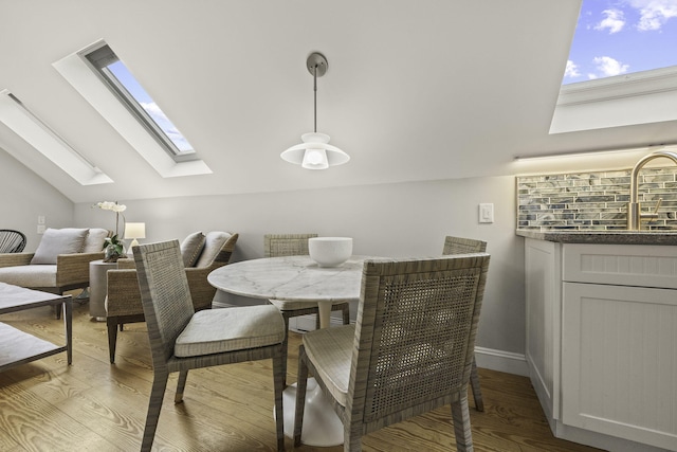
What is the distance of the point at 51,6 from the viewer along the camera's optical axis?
6.55ft

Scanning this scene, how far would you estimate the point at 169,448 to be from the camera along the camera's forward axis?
1.31 m

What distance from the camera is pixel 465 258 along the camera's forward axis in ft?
2.83

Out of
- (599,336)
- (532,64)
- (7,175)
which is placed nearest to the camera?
(599,336)

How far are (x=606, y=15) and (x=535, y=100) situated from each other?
54 cm

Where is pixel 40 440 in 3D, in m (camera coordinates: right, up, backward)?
(-1.29, -0.93, -1.35)

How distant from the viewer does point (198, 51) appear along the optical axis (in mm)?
1978

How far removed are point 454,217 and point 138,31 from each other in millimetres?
2393

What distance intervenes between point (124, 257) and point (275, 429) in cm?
243

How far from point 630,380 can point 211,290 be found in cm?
248

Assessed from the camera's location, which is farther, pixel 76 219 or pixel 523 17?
pixel 76 219

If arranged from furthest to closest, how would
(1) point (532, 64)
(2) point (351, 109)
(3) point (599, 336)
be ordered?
1. (2) point (351, 109)
2. (1) point (532, 64)
3. (3) point (599, 336)

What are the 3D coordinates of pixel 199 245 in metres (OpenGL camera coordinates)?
(-1.21, -0.17, -2.70)

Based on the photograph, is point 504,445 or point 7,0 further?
point 7,0

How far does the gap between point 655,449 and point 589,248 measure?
0.80 m

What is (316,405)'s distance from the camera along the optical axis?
1.53 meters

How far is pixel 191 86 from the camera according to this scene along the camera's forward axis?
2203 millimetres

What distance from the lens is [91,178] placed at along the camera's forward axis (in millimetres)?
4023

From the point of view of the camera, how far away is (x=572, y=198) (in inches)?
71.5

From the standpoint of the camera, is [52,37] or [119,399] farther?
[52,37]

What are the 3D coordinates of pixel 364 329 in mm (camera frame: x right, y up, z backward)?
(66, -263, -785)

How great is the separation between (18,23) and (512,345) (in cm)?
402

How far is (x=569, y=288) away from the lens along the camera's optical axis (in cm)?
124
